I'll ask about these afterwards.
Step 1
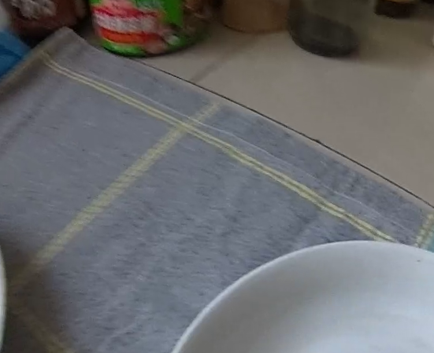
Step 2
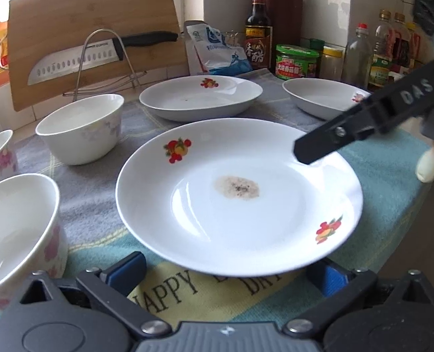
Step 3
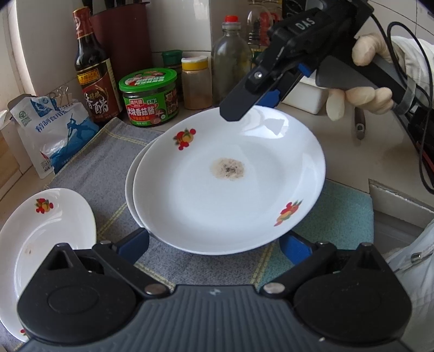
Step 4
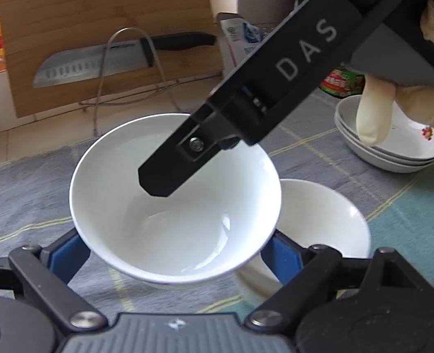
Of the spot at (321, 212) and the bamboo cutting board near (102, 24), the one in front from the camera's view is the spot at (321, 212).
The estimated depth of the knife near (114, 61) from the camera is 16.6 inches.
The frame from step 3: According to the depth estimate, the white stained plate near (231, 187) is 7.4 inches from the camera.
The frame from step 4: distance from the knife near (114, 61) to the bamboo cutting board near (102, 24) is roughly 2.5 inches
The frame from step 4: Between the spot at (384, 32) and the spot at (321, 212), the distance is 6.4 inches.
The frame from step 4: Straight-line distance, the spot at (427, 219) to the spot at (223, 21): 19.1 inches.
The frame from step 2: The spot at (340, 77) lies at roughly 20.4 inches from the camera.
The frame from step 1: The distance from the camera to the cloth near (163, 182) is 9.7 inches.
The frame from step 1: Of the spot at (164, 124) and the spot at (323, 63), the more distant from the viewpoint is the spot at (323, 63).
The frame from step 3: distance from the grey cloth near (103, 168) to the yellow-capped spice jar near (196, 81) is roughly 8.5 inches
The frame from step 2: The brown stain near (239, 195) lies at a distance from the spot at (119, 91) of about 17.1 inches.
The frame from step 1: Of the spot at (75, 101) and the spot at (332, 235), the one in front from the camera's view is the spot at (332, 235).
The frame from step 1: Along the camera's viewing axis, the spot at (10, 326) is 7.5 inches out.
